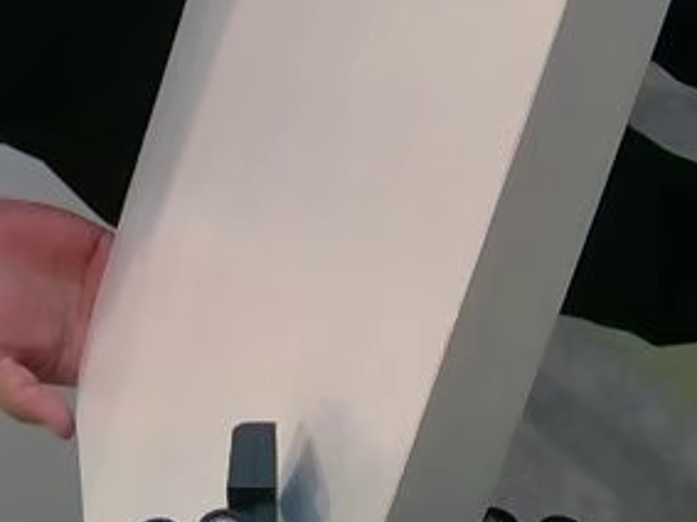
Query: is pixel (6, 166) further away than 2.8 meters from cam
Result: No
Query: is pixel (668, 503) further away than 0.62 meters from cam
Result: Yes
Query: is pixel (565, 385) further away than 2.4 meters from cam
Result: No
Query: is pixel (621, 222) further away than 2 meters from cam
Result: No
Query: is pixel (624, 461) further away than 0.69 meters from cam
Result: Yes
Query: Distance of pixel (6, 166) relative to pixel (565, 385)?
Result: Roughly 0.85 meters in a straight line.
